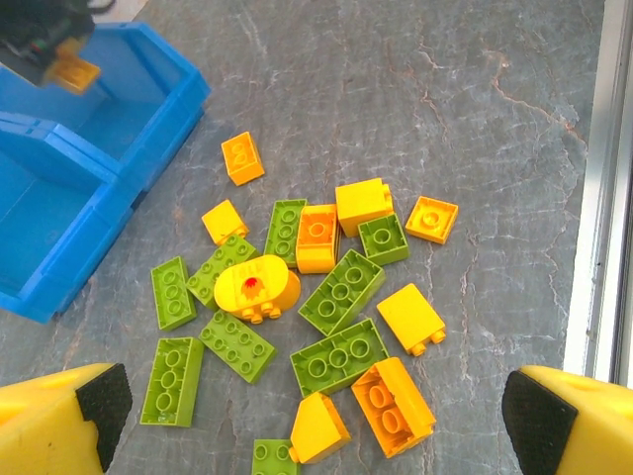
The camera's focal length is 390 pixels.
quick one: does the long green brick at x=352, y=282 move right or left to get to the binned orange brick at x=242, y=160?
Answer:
left
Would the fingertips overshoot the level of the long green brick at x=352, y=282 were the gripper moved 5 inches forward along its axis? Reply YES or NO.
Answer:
NO
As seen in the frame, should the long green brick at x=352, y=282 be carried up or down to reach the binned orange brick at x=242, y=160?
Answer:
up
